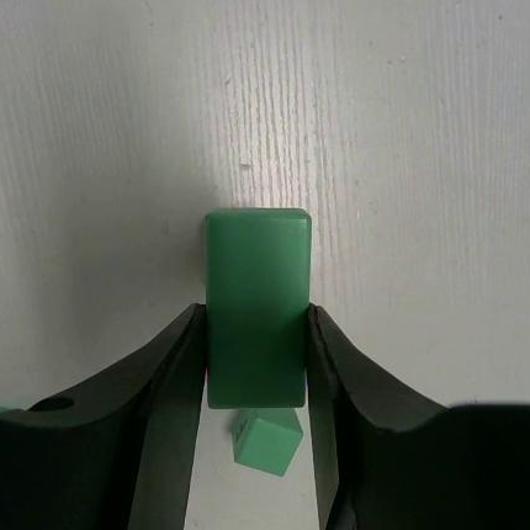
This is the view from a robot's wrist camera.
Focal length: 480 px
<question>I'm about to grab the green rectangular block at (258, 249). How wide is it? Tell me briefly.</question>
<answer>roughly 2.9 centimetres</answer>
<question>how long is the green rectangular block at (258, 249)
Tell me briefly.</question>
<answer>Best guess, 5.9 centimetres.</answer>
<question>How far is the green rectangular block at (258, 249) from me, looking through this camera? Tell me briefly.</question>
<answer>Somewhere near 13.5 centimetres.</answer>
